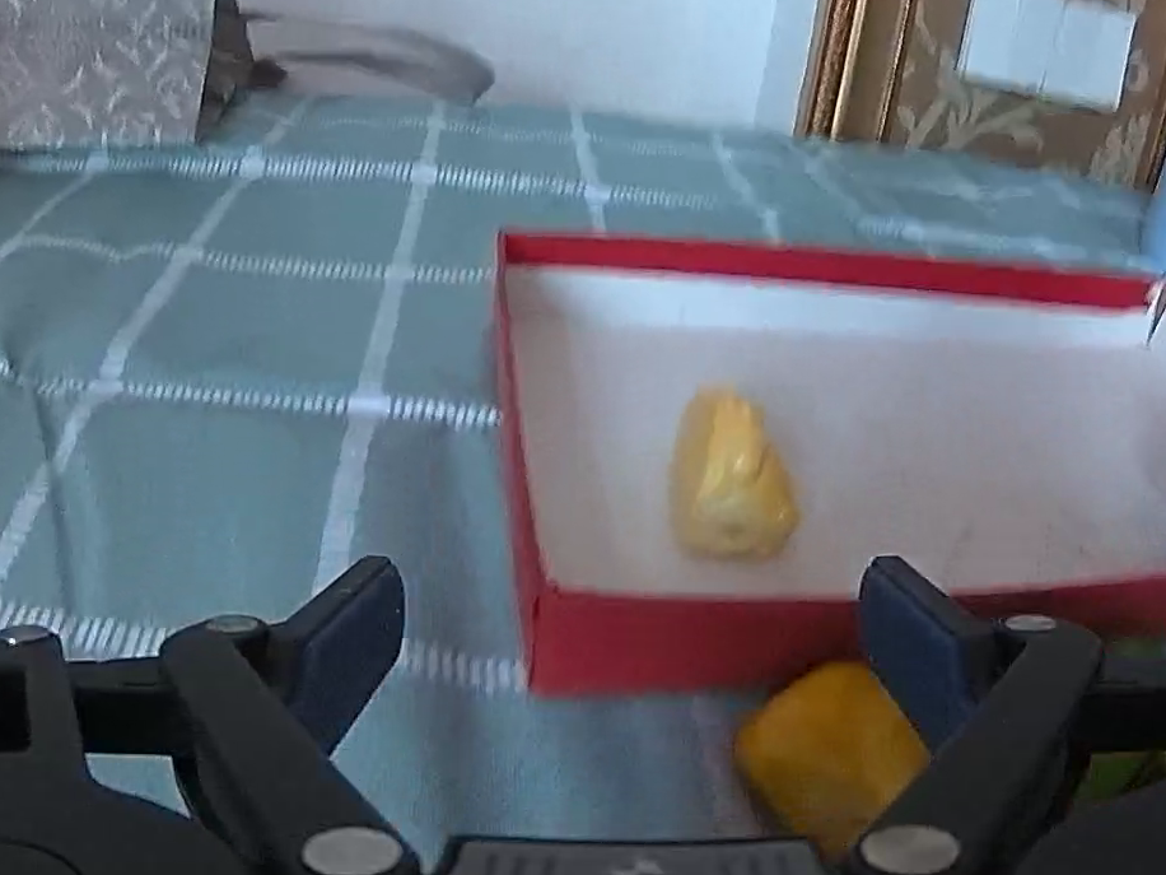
Question: Do you know how wide the yellow chunk seen at (x=732, y=488) is? [millimetres] Return JSON.
Answer: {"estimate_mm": 31}

Question: How far away from the viewer does the grey bag seen at (x=32, y=28) sit? [millimetres] Return JSON.
Answer: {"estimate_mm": 424}

Question: What's the end-to-end length of the yellow chunk seen at (x=732, y=488)? [millimetres] Return JSON.
Answer: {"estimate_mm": 44}

Question: As seen in the photo, which lies farther from the camera: the red box seen at (x=987, y=424) or the yellow chunk seen at (x=732, y=488)? Return JSON.
Answer: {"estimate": "red box"}

